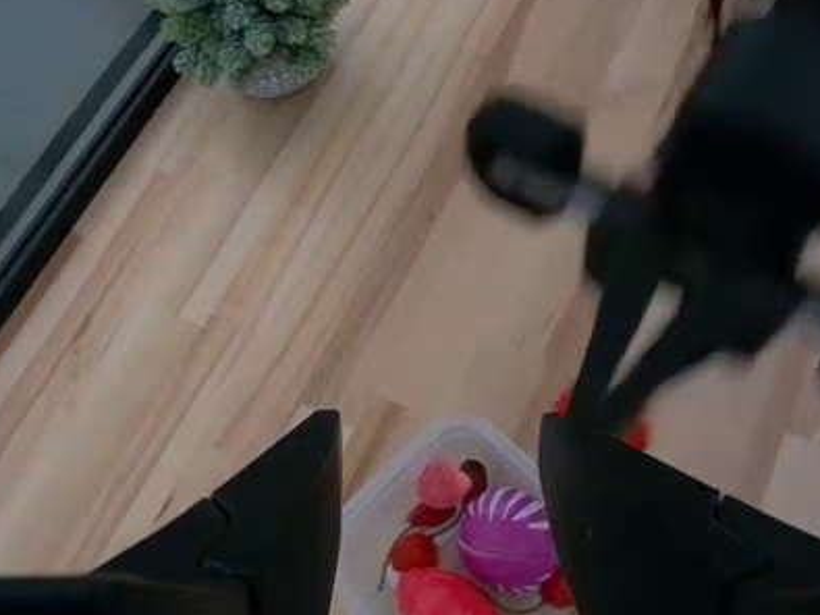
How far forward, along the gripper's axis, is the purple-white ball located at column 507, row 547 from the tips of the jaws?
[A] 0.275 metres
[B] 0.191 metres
B
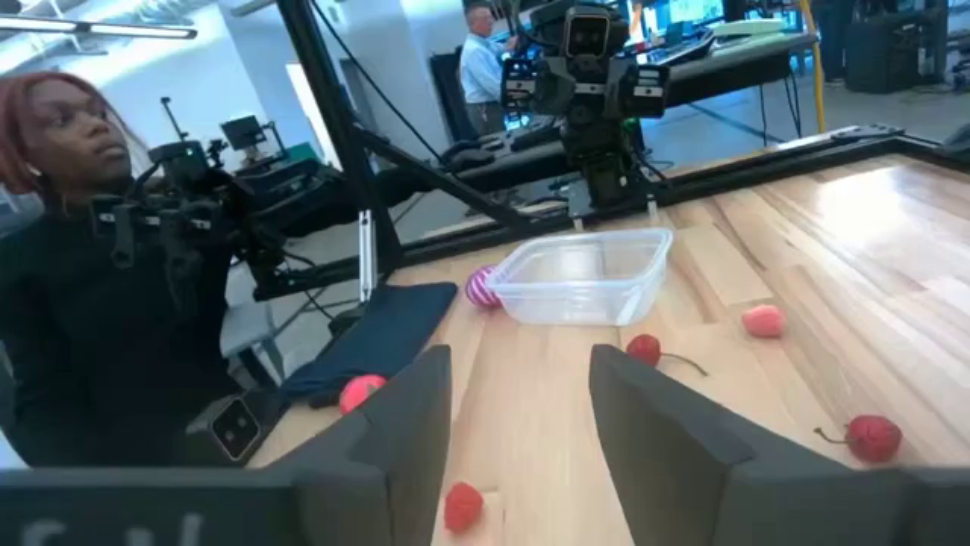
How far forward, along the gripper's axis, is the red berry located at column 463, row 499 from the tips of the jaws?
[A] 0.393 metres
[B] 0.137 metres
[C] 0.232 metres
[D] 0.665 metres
B
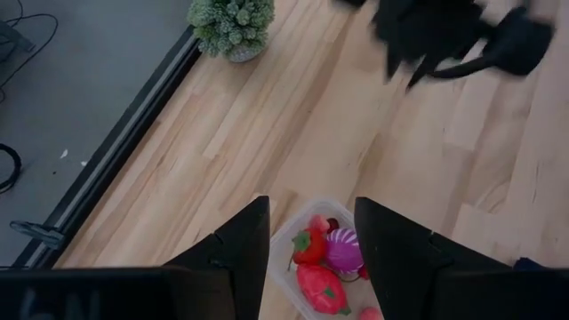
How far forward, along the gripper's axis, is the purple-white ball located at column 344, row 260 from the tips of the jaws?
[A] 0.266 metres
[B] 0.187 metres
B
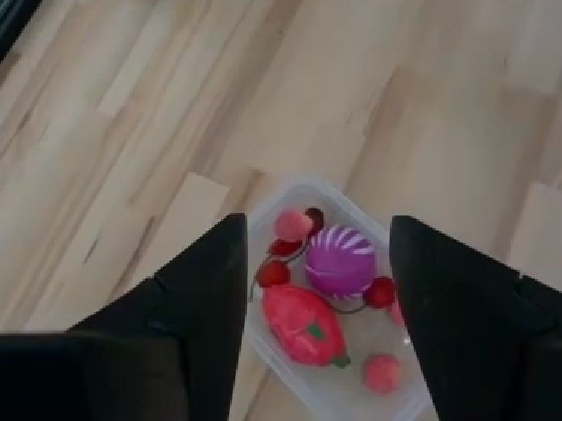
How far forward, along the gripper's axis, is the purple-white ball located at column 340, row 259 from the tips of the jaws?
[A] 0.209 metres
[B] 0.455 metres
A
